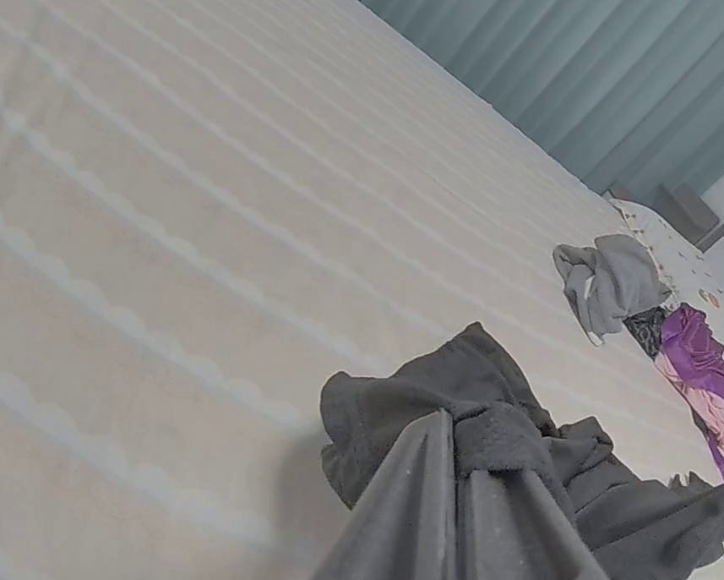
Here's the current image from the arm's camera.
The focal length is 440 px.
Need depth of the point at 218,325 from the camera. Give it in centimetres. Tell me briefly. Measured from the camera, the point at 218,325 is 30.6 centimetres away.
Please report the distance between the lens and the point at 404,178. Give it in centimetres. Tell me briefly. The depth of the point at 404,178 is 59.2 centimetres.
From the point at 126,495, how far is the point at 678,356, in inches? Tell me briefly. Between the point at 126,495 and the point at 678,356, the distance is 32.4 inches.
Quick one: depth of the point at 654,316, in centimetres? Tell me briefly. The distance between the lens and the point at 654,316 is 72.4 centimetres.
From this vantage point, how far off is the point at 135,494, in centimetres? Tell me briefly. The z-distance from the camera to the point at 135,494 is 21.6 centimetres.
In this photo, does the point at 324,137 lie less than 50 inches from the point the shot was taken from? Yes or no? Yes.
